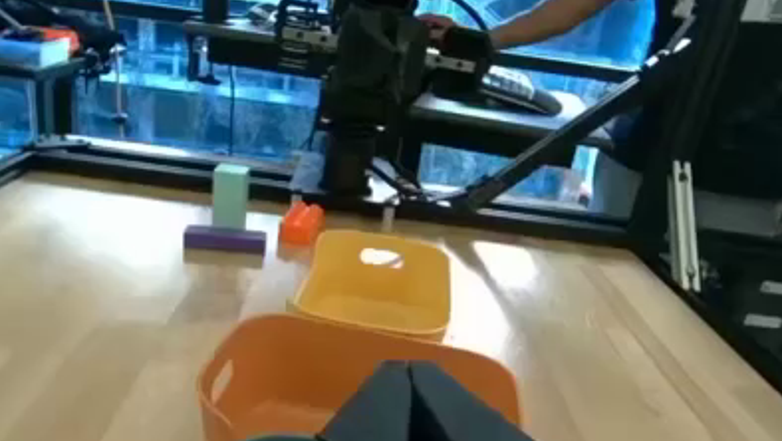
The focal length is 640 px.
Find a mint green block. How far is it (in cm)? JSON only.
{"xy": [229, 173], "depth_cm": 61.0}
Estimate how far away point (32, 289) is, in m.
0.492
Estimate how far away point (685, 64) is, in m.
0.678
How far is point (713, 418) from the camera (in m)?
0.453
